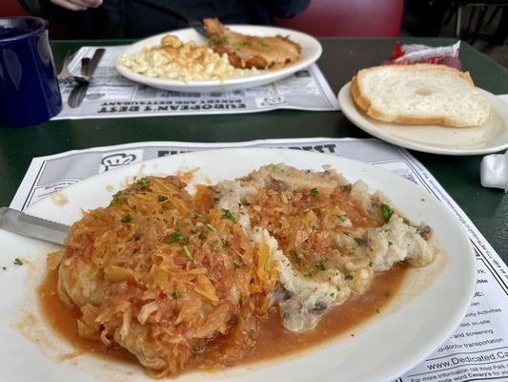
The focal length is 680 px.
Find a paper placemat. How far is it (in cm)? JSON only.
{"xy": [190, 103], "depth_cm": 85.0}
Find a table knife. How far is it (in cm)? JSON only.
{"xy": [89, 73], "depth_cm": 88.2}
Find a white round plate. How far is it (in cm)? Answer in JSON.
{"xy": [233, 82], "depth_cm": 83.1}
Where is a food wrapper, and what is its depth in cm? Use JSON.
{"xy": [425, 54], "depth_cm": 90.9}
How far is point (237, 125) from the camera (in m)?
0.806
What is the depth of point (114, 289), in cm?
54.0
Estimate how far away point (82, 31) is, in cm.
109.7
